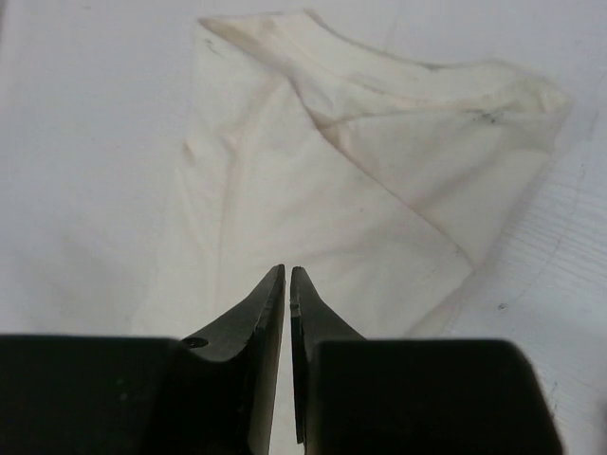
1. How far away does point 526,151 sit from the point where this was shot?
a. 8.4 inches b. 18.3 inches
a.
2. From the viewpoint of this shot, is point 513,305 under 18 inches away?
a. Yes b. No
a.
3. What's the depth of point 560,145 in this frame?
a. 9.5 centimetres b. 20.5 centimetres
b.
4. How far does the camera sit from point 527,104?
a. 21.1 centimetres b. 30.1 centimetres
a.
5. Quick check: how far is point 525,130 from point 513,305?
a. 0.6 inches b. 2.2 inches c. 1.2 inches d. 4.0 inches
d.
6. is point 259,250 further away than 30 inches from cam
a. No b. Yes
a.
